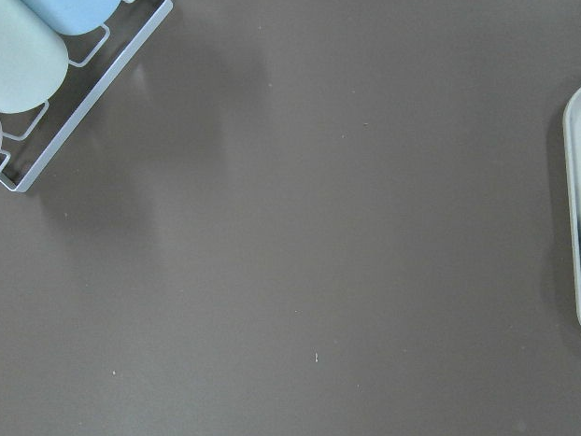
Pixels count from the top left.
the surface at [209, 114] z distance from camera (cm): 39.1
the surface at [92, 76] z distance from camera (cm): 40.2
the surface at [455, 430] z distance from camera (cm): 36.5
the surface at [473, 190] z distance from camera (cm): 36.7
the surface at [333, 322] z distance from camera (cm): 37.7
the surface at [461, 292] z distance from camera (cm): 36.7
